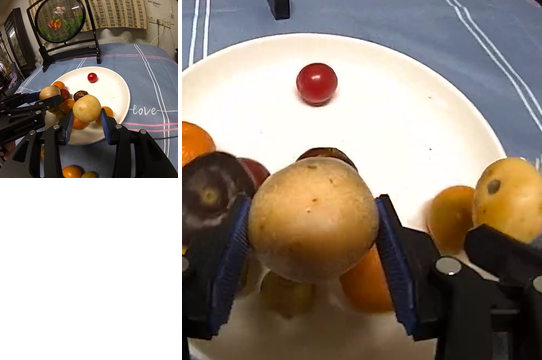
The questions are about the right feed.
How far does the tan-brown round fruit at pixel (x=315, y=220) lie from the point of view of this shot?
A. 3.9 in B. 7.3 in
A. 3.9 in
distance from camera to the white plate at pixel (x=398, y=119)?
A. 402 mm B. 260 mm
B. 260 mm
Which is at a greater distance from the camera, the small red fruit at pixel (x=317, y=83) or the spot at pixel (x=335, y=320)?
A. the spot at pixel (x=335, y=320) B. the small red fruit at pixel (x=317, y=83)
B. the small red fruit at pixel (x=317, y=83)
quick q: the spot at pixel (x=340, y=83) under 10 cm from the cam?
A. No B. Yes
A. No
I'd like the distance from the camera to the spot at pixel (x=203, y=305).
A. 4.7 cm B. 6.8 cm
B. 6.8 cm
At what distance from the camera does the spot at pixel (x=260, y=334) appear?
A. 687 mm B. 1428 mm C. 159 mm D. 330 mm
C. 159 mm
